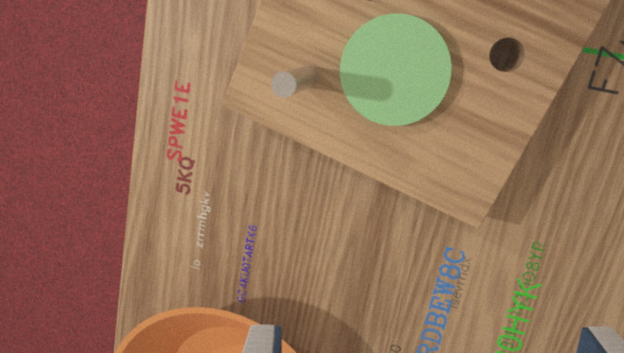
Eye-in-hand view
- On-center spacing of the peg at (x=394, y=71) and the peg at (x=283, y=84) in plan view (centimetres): 4.5
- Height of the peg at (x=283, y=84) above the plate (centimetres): 5.1
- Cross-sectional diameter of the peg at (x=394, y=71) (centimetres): 5.5
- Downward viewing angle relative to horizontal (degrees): 72
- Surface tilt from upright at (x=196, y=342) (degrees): 90
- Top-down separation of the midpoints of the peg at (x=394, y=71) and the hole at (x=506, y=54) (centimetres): 5.4
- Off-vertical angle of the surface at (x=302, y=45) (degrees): 90
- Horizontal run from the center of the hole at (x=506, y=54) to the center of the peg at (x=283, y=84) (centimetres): 9.9
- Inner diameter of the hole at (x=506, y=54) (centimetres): 1.6
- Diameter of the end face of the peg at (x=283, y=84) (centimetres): 1.1
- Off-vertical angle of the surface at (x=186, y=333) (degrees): 41
